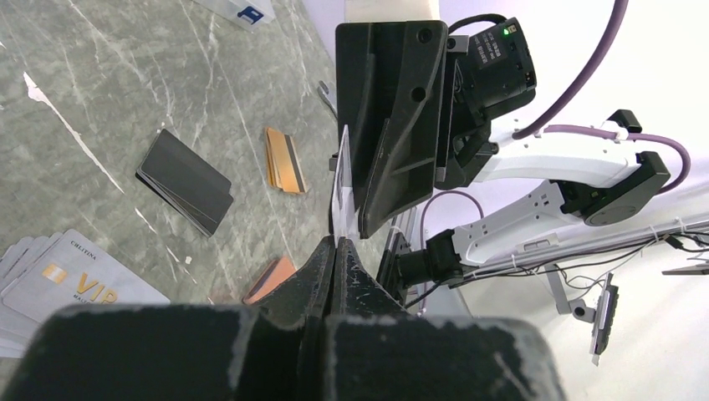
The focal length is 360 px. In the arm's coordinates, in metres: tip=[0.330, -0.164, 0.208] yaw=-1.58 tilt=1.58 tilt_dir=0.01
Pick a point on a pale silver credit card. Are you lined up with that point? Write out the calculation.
Pale silver credit card: pixel (74, 276)
Going straight down, the gripper lands at: (93, 336)
Offset right in the picture ≈ -0.030 m
Offset up in the picture ≈ 0.027 m
Picture right, in the arm's axes = (cos(yaw), sin(yaw)) = (cos(-1.58), sin(-1.58)) = (-0.009, -1.000)
Picture up, in the arm's axes = (-sin(yaw), cos(yaw)) = (1.000, -0.009)
Move = offset right * picture right + offset up * picture up = -0.030 * (-0.009, -1.000) + 0.027 * (1.000, -0.009) = (0.027, 0.030) m
Target = tip + move = (0.330, -0.164) + (0.027, 0.030) = (0.357, -0.134) m
Length of the move = sqrt(0.027^2 + 0.030^2) = 0.040 m
Lined up (within 0.02 m)? 0.040 >= 0.02, so no
